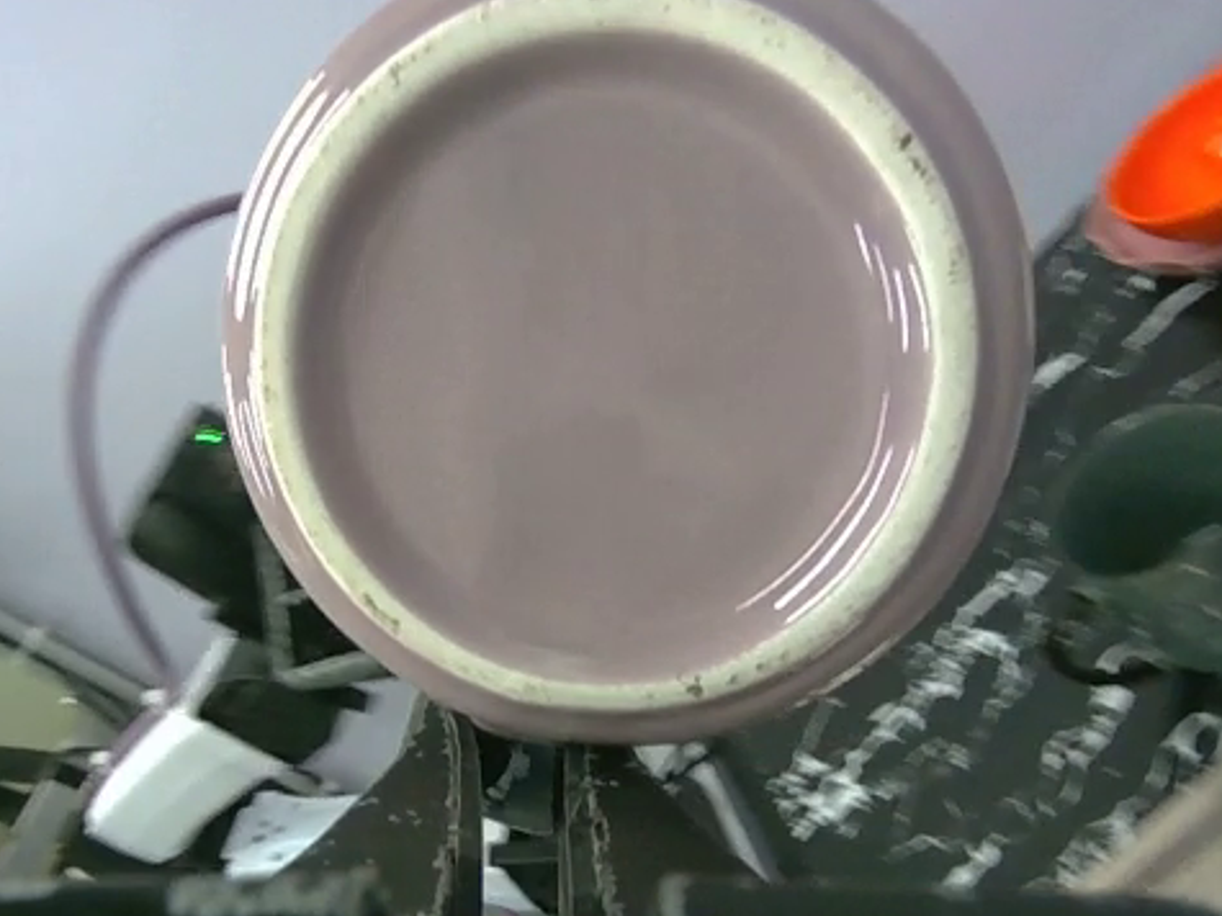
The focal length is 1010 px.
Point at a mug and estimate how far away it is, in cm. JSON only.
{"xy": [1194, 544], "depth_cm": 42.5}
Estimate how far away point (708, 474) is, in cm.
9.8
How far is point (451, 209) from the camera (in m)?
0.10
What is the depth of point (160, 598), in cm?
75.8
